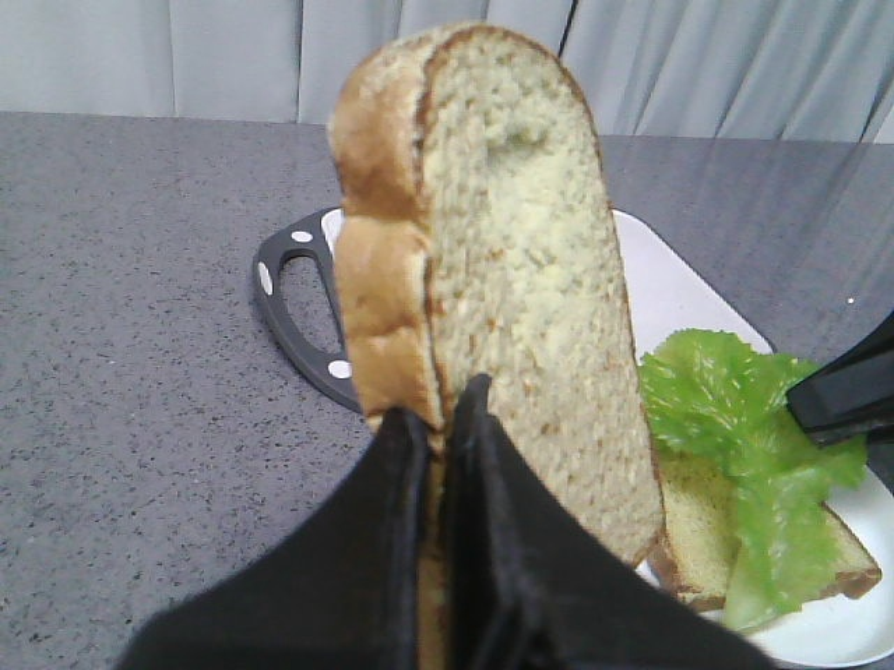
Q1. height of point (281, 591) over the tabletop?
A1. about 22.4 centimetres

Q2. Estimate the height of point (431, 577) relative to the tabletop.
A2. about 18.2 centimetres

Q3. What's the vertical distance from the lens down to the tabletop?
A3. about 28.5 centimetres

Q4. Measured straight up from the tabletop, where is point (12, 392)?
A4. about 0.0 centimetres

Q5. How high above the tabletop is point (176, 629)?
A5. about 22.8 centimetres

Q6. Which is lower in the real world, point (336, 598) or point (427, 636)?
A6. point (427, 636)

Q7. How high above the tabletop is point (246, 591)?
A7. about 22.4 centimetres

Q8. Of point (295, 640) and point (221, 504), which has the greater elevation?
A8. point (295, 640)

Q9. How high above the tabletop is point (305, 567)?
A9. about 22.1 centimetres

